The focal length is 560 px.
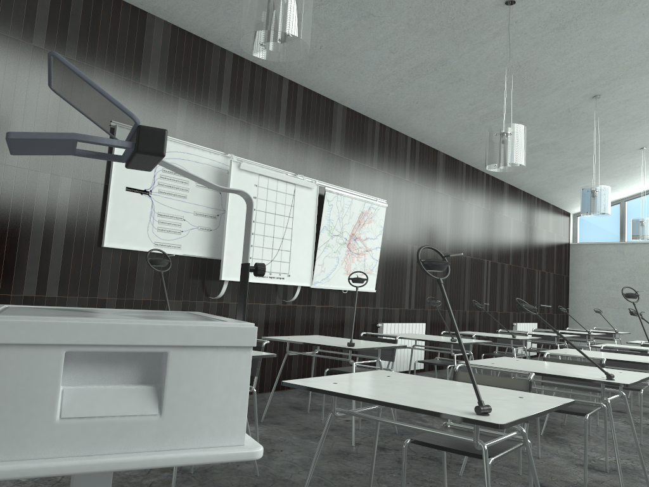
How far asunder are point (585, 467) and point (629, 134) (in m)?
7.44

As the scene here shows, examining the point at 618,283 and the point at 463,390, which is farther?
the point at 618,283

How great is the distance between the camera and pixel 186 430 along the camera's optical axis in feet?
3.75

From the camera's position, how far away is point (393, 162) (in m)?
7.47

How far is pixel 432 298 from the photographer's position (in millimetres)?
8164

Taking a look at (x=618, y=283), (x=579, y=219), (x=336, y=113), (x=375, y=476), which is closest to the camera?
(x=375, y=476)

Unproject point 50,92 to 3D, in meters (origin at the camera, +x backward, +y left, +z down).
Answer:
(-4.05, 1.98, -1.09)

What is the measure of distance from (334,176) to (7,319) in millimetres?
5603

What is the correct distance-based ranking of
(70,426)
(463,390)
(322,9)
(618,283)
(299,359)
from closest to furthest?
1. (70,426)
2. (463,390)
3. (322,9)
4. (299,359)
5. (618,283)

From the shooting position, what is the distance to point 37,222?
3940 millimetres

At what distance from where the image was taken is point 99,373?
113 cm

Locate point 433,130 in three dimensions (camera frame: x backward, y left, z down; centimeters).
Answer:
(-775, -150, -155)

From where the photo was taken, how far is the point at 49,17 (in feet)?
13.4

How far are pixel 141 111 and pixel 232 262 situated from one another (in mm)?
1481

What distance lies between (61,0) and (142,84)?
82cm

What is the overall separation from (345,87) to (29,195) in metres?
3.63

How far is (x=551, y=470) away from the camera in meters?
3.51

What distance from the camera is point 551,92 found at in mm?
7261

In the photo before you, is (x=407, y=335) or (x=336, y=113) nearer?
(x=407, y=335)

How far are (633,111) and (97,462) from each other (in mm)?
9022

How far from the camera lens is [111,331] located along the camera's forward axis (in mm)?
1081

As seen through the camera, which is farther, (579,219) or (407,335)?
(579,219)

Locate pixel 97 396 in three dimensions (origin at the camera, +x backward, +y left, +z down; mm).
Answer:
(-1088, 439, 296)
